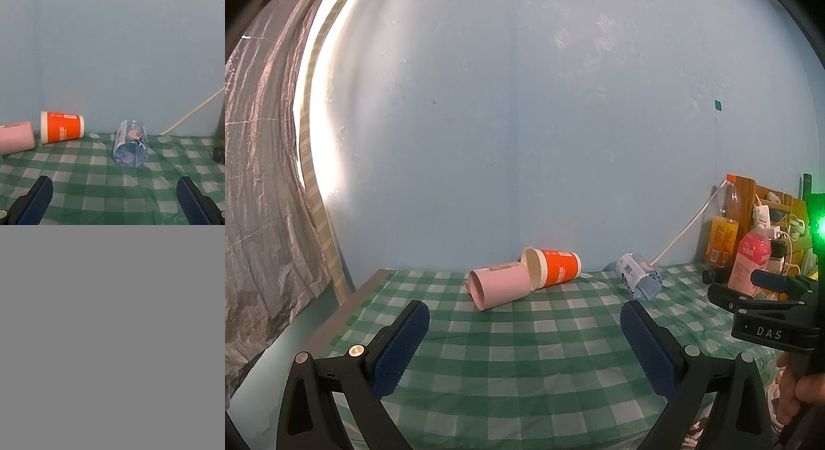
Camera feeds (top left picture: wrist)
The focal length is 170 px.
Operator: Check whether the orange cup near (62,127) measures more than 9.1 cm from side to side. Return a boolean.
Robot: False
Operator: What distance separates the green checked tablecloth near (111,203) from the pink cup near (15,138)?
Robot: ~26.6 cm
